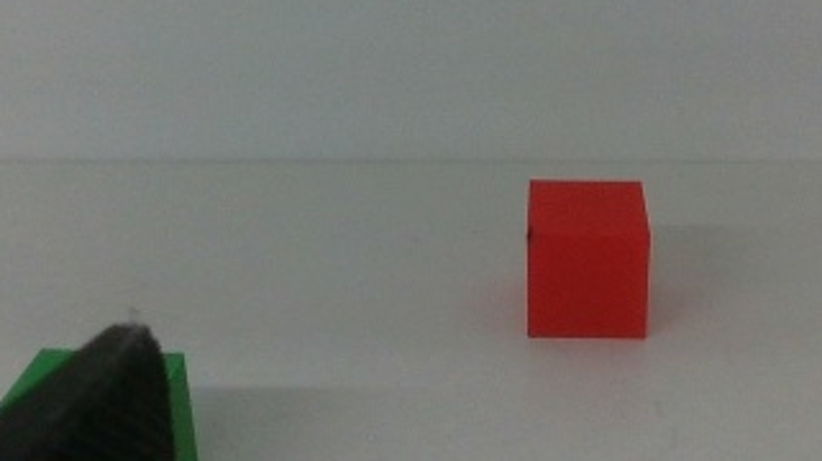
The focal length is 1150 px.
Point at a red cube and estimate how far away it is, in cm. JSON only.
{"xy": [587, 259], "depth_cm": 46.7}
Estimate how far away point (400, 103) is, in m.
0.659
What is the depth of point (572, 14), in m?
0.636
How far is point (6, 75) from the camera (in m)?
0.663
